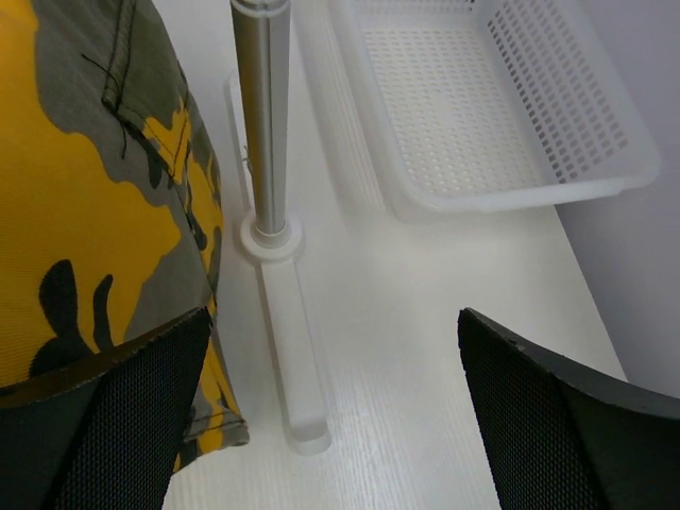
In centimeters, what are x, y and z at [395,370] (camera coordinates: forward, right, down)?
(37.2, 5.0, 10.0)

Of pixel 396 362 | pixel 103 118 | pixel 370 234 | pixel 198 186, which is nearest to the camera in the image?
pixel 103 118

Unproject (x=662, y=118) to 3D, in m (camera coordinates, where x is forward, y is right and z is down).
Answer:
(0.384, 0.301, -0.131)

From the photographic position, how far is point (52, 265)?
0.123 metres

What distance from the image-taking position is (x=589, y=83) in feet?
1.403

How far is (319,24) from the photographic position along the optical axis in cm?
51.2

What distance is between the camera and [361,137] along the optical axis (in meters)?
0.459

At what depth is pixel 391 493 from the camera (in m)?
0.335

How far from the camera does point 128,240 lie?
17.2 centimetres

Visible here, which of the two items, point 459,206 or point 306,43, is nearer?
point 459,206

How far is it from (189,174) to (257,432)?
208 millimetres

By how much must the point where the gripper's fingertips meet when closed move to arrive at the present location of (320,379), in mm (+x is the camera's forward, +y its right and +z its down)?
(208, -13, 84)

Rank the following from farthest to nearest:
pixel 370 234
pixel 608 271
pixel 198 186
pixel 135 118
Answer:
1. pixel 608 271
2. pixel 370 234
3. pixel 198 186
4. pixel 135 118

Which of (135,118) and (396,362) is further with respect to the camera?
(396,362)

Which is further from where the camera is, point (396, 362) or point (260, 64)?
point (396, 362)

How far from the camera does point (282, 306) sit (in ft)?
1.176

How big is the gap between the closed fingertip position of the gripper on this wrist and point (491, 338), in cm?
5.7

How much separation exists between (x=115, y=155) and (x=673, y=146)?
45.4 centimetres

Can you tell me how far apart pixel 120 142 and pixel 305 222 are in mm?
243

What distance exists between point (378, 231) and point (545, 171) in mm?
216

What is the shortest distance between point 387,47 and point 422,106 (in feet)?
0.309

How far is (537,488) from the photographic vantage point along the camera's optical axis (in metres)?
0.090

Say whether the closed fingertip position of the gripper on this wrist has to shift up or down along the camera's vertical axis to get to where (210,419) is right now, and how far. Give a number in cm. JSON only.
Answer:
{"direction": "down", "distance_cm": 6.2}

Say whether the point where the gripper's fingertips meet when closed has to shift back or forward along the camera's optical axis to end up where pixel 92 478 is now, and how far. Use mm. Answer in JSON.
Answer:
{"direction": "back", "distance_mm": 70}

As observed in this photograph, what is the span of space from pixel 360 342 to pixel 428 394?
2.97 inches

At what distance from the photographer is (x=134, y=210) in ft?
0.587

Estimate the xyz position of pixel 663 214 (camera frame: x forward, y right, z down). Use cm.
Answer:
(39.5, 31.1, -4.3)
